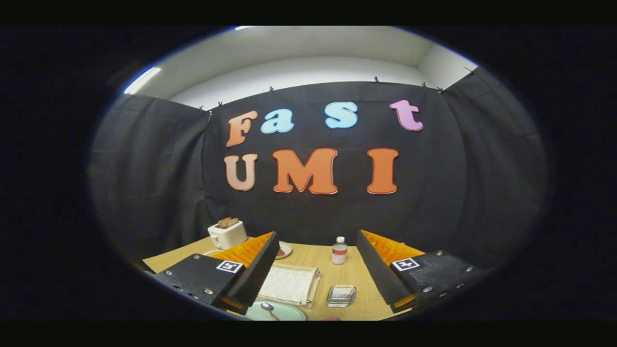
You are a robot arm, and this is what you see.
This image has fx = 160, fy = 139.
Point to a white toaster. (227, 233)
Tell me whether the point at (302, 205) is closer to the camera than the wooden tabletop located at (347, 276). No
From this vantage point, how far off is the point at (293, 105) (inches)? Along the camera's viewing axis, the point at (293, 105) is 29.9 in out.
